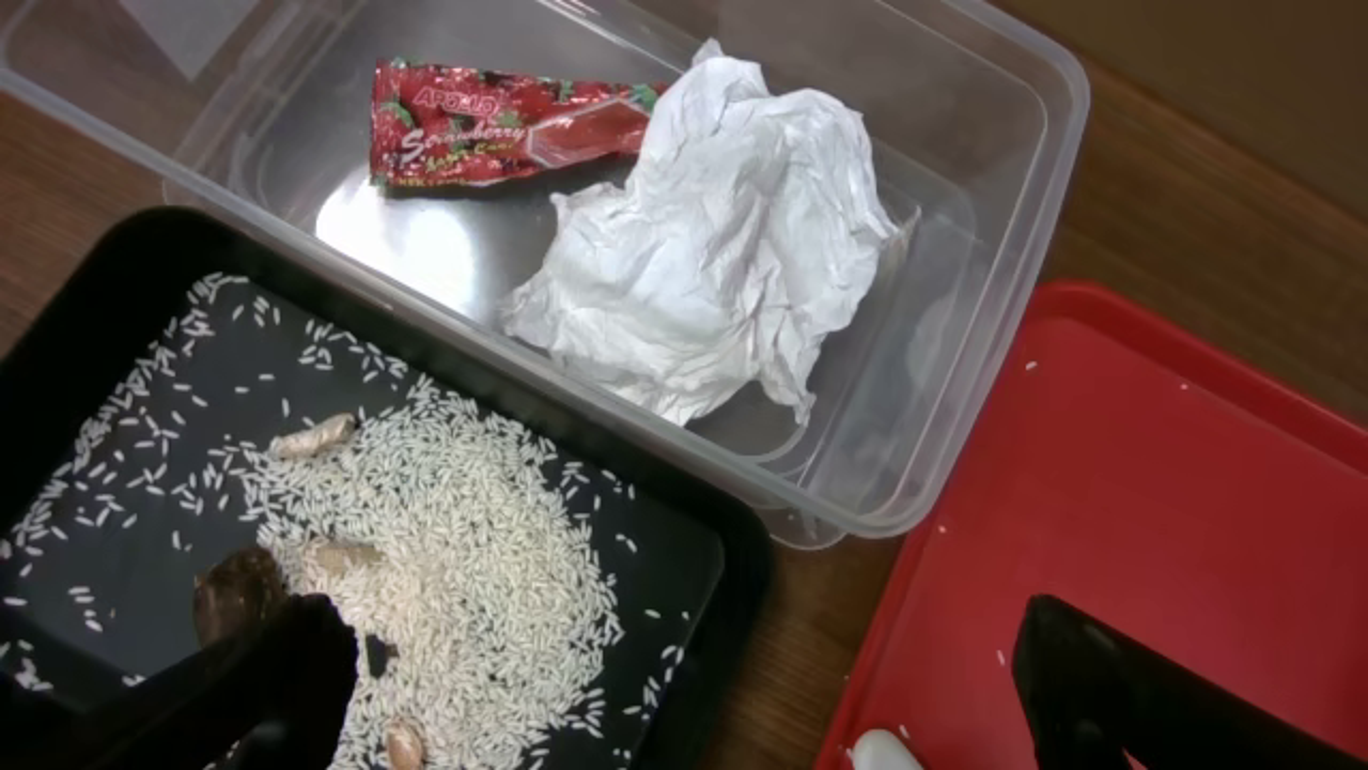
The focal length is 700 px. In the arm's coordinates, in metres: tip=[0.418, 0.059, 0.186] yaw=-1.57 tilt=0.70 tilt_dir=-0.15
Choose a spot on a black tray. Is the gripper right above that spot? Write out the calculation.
Black tray: at (695, 576)
Spot straight below the gripper: (619, 577)
Gap right in the picture ≈ 0.032 m
Gap up in the picture ≈ 0.001 m
Picture right, in the arm's axes = (cos(yaw), sin(yaw)) = (cos(-1.57), sin(-1.57)) = (0.001, -1.000)
Picture up, in the arm's axes = (-sin(yaw), cos(yaw)) = (1.000, 0.001)
Move = gap right · picture right + gap up · picture up = 0.032 · (0.001, -1.000) + 0.001 · (1.000, 0.001) = (0.001, -0.032) m
Goal = tip + move = (0.418, 0.059) + (0.001, -0.032) = (0.419, 0.027) m
Distance to move = √(0.001² + (-0.032)²) = 0.032 m
Lined up (within 0.02 m)? 0.032 ≥ 0.02, so no
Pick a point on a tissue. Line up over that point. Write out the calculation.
Tissue: at (700, 279)
Spot straight below the gripper: (619, 577)
Gap right in the picture ≈ 0.025 m
Gap up in the picture ≈ 0.112 m
Picture right, in the arm's axes = (cos(yaw), sin(yaw)) = (cos(-1.57), sin(-1.57)) = (0.001, -1.000)
Picture up, in the arm's axes = (-sin(yaw), cos(yaw)) = (1.000, 0.001)
Move = gap right · picture right + gap up · picture up = 0.025 · (0.001, -1.000) + 0.112 · (1.000, 0.001) = (0.112, -0.025) m
Goal = tip + move = (0.418, 0.059) + (0.112, -0.025) = (0.530, 0.034) m
Distance to move = √(0.112² + (-0.025)²) = 0.115 m
Lined up before moving (within 0.02 m)? 0.115 ≥ 0.02, so no
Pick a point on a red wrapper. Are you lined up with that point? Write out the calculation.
Red wrapper: at (473, 127)
Spot straight below the gripper: (619, 577)
Gap right in the picture ≈ -0.071 m
Gap up in the picture ≈ 0.190 m
Picture right, in the arm's axes = (cos(yaw), sin(yaw)) = (cos(-1.57), sin(-1.57)) = (0.001, -1.000)
Picture up, in the arm's axes = (-sin(yaw), cos(yaw)) = (1.000, 0.001)
Move = gap right · picture right + gap up · picture up = -0.071 · (0.001, -1.000) + 0.190 · (1.000, 0.001) = (0.190, 0.071) m
Goal = tip + move = (0.418, 0.059) + (0.190, 0.071) = (0.608, 0.130) m
Distance to move = √(0.190² + 0.071²) = 0.203 m
Lined up (within 0.02 m)? 0.203 ≥ 0.02, so no
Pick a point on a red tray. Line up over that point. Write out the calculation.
Red tray: at (1157, 495)
Spot straight below the gripper: (619, 577)
Gap right in the picture ≈ 0.248 m
Gap up in the picture ≈ 0.038 m
Picture right, in the arm's axes = (cos(yaw), sin(yaw)) = (cos(-1.57), sin(-1.57)) = (0.001, -1.000)
Picture up, in the arm's axes = (-sin(yaw), cos(yaw)) = (1.000, 0.001)
Move = gap right · picture right + gap up · picture up = 0.248 · (0.001, -1.000) + 0.038 · (1.000, 0.001) = (0.038, -0.248) m
Goal = tip + move = (0.418, 0.059) + (0.038, -0.248) = (0.456, -0.189) m
Distance to move = √(0.038² + (-0.248)²) = 0.251 m
Lined up before moving (within 0.02 m)? 0.251 ≥ 0.02, so no
